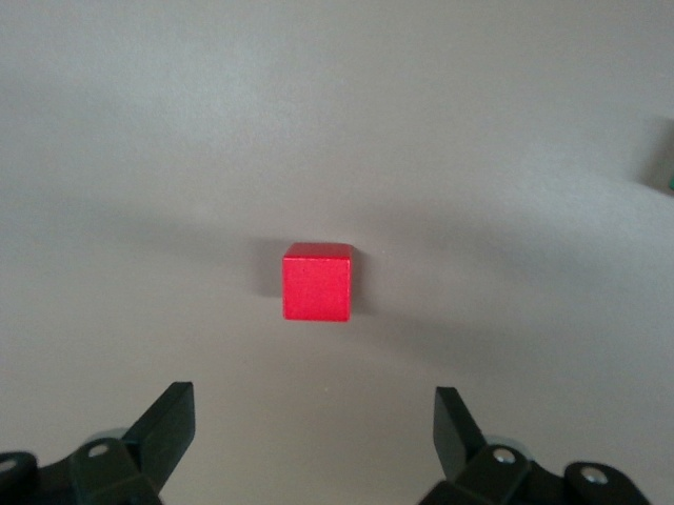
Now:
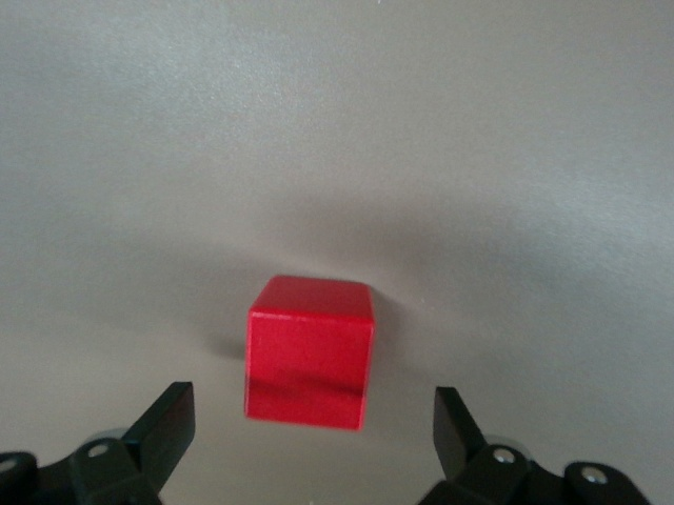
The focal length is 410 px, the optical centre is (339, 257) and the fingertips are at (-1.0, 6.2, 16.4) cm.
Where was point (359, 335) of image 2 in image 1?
[343, 266]
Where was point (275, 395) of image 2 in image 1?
[299, 302]
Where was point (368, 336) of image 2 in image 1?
[347, 266]
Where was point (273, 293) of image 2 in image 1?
[294, 249]
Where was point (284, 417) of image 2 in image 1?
[305, 315]
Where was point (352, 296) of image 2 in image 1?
[340, 250]
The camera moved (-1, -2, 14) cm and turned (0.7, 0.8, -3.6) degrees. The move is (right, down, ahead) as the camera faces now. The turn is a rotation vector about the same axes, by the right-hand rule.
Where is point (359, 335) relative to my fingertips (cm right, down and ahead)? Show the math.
In image 1: (343, 266)
Lens distortion: small
With the camera's turn undone = (343, 266) rotated by (-0.7, -0.8, 3.6) degrees = (337, 271)
Parallax in y = 271 - 335 = -64 px
Pixels from centre = 271 - 257 = 14 px
Depth = (focal length * move down - pixels from centre * move ahead) / parallax = (410 * (-2) - 14 * 14) / (-64) = (-820 - 196) / (-64) = -1016 / (-64) = 15.9 cm
Right of the camera = (x - centre x) * depth / focal length = (359 - 339) * 15.9 / 410 = 0.8 cm
Down from the camera = (y - centre y) * depth / focal length = (335 - 257) * 15.9 / 410 = 3.0 cm
From the fingertips = (right, down, depth) - fingertips = (0.8, 3.0, 15.9) - (-1.0, 6.2, 16.4) = (1.8, -3.2, -0.5) cm
Would the fingertips close on that exact spot? no
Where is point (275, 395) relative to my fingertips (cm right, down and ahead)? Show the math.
In image 1: (299, 302)
Lens distortion: small
With the camera's turn undone = (299, 302) rotated by (-0.7, -0.8, 3.6) degrees = (290, 304)
Parallax in y = 304 - 395 = -91 px
Pixels from centre = 304 - 257 = 47 px
Depth = (focal length * move down - pixels from centre * move ahead) / parallax = (410 * (-2) - 47 * 14) / (-91) = (-820 - 658) / (-91) = -1478 / (-91) = 16.2 cm
Right of the camera = (x - centre x) * depth / focal length = (275 - 339) * 16.2 / 410 = -2.5 cm
Down from the camera = (y - centre y) * depth / focal length = (395 - 257) * 16.2 / 410 = 5.5 cm
From the fingertips = (right, down, depth) - fingertips = (-2.5, 5.5, 16.2) - (-1.0, 6.2, 16.4) = (-1.5, -0.7, -0.2) cm
Would the fingertips close on that exact spot? yes
